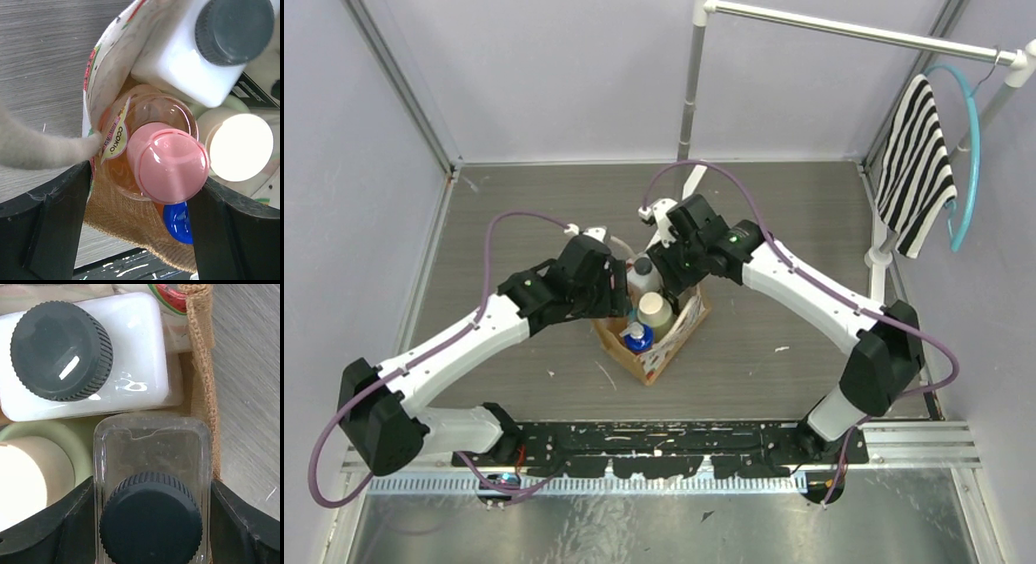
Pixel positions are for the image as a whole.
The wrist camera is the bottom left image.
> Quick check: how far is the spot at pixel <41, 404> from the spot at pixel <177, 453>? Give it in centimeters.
6.0
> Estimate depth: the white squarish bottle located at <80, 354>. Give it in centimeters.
11.1
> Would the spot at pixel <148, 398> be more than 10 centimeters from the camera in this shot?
yes
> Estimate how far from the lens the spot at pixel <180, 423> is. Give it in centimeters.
12.6
